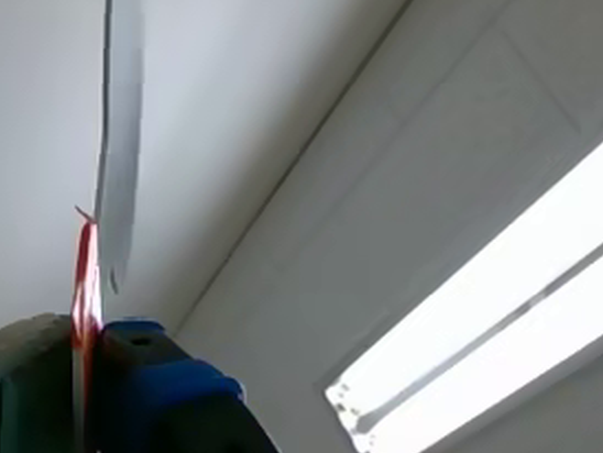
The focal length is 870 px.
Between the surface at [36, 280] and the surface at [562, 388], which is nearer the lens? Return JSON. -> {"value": "surface at [562, 388]"}
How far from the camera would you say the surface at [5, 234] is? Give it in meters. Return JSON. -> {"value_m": 1.67}
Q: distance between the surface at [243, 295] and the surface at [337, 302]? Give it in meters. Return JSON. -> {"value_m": 0.36}
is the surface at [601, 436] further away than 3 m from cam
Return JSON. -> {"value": false}
